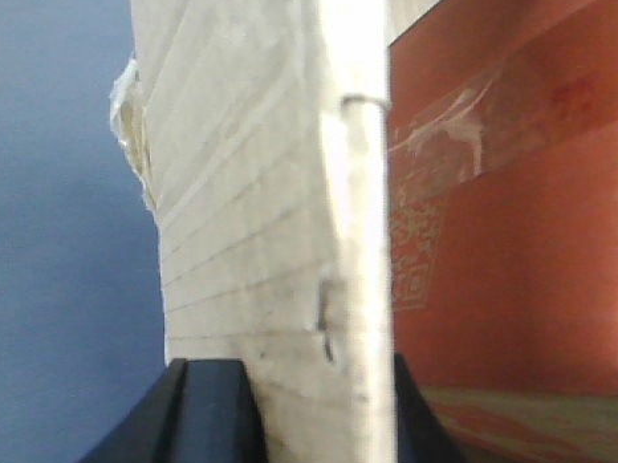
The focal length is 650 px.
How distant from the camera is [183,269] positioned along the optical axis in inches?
6.51

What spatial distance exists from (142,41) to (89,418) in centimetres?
32.2

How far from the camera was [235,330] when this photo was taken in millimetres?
116

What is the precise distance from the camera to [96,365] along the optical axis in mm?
449

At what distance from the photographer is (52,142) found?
0.533m

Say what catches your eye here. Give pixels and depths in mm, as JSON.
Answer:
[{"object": "orange-red box", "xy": [529, 211], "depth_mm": 182}, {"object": "open cardboard carton", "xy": [252, 183], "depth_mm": 102}]

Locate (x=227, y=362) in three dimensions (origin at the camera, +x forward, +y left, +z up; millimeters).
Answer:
(103, 13, -21)

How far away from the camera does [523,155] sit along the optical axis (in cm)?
19.1

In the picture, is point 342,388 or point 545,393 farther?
point 545,393

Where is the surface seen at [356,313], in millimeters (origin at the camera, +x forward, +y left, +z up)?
(74, -5, -9)

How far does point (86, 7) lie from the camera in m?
0.646

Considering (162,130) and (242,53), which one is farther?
(162,130)

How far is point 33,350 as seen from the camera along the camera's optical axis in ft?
1.417

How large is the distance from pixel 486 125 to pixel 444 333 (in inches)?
2.64

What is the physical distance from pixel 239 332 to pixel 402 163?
152mm

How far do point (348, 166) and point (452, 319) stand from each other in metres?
0.135

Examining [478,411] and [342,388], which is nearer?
[342,388]

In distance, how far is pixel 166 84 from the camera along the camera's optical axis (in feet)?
0.522
